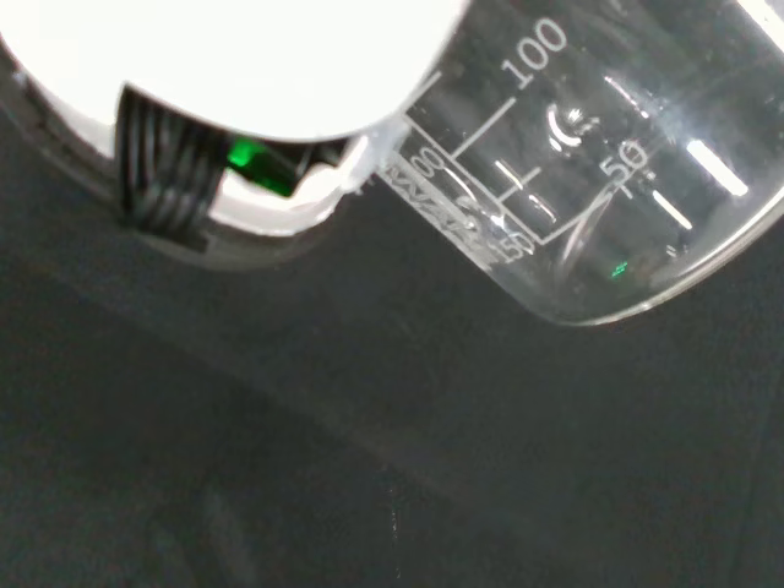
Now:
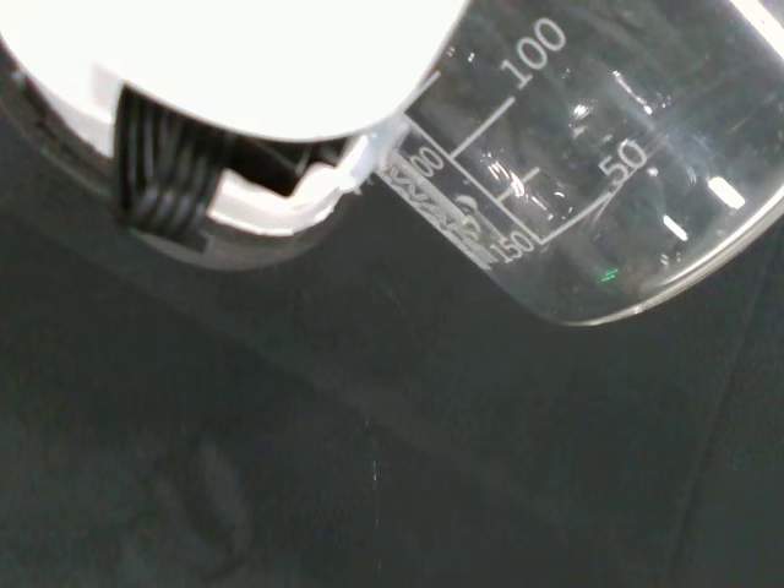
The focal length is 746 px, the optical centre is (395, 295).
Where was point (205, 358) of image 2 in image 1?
[208, 399]
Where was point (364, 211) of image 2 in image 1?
[374, 242]
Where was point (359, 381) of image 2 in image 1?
[374, 422]
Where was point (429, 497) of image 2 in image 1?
[454, 549]
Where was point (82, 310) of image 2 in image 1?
[77, 349]
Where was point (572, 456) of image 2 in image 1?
[607, 501]
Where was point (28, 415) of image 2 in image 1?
[18, 463]
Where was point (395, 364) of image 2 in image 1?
[411, 403]
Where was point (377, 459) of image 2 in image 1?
[396, 507]
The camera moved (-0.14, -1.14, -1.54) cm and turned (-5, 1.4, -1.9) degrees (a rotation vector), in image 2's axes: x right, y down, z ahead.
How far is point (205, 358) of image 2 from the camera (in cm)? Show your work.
In image 1: (208, 399)
Lens distortion: small
With the camera's turn undone = (208, 399) rotated by (5, -1.4, 1.9) degrees = (188, 327)
Disparity in y = 327 - 358 = -31 px
Pixels from centre = 327 - 295 = 32 px
Depth = (focal length * move down - pixels from centre * move ahead) / disparity = (746 * (-1.14) - 32 * (-1.54)) / (-31) = (-850.44 - (-49.28)) / (-31) = -801.16 / (-31) = 25.8 cm
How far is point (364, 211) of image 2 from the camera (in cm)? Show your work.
In image 1: (374, 242)
Lens distortion: small
With the camera's turn undone = (374, 242) rotated by (5, -1.4, 1.9) degrees = (358, 175)
Disparity in y = 175 - 211 = -36 px
Pixels from centre = 175 - 295 = -120 px
Depth = (focal length * move down - pixels from centre * move ahead) / disparity = (746 * (-1.14) - (-120) * (-1.54)) / (-36) = (-850.44 - 184.8) / (-36) = -1035.24 / (-36) = 28.8 cm
